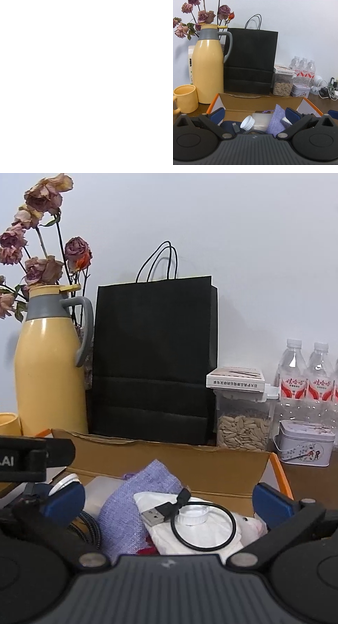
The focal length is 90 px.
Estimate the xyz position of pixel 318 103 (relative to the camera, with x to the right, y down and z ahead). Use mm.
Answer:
(364, 118, 449)

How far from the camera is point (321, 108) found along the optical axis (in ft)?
1.324

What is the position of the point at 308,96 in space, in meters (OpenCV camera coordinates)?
(0.338, 0.088, 0.529)

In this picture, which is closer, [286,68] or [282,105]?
[282,105]

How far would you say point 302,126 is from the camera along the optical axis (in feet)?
0.226

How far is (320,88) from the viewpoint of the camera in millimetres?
596

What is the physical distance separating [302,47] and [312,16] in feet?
0.905

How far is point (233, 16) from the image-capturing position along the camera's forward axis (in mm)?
288

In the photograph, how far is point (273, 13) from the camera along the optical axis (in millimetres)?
464

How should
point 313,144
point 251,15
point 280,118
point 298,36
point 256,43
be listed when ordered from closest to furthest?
point 313,144 → point 280,118 → point 256,43 → point 251,15 → point 298,36

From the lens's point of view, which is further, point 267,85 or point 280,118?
point 267,85

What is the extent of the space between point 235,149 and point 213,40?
354 mm

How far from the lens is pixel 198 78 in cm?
30.6

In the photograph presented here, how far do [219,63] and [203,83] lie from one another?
9.7 centimetres

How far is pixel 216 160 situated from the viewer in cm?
3.3

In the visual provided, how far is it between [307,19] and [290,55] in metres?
0.304

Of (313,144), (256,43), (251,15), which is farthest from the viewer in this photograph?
(251,15)

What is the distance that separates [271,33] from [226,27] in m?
0.213

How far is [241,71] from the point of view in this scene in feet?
1.524

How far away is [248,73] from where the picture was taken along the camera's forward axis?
1.537 feet

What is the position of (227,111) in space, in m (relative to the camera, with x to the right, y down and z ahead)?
(-0.100, 0.104, 0.318)

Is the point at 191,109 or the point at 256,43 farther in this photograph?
the point at 256,43

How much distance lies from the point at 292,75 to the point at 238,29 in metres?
0.349
